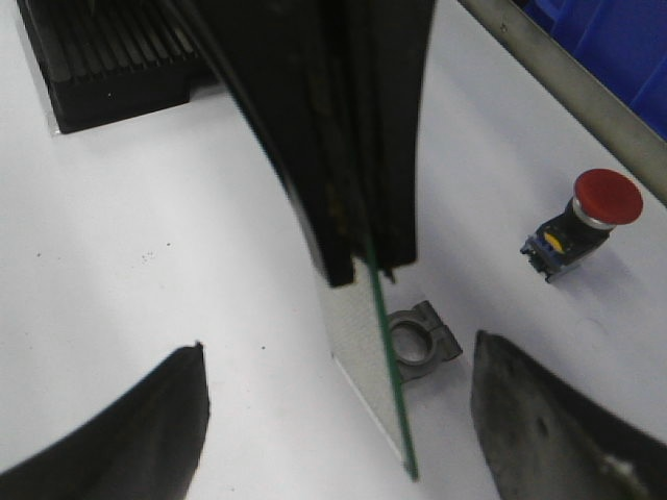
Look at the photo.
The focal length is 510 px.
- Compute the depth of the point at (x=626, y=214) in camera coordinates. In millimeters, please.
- 287 millimeters
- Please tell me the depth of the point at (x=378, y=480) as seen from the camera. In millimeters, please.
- 269 millimeters
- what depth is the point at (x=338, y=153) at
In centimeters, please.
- 8.1 centimeters
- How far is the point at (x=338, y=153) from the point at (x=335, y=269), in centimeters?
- 2.1 centimeters
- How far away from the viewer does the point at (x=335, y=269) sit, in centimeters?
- 9.0 centimeters
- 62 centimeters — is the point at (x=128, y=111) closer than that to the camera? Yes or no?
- yes
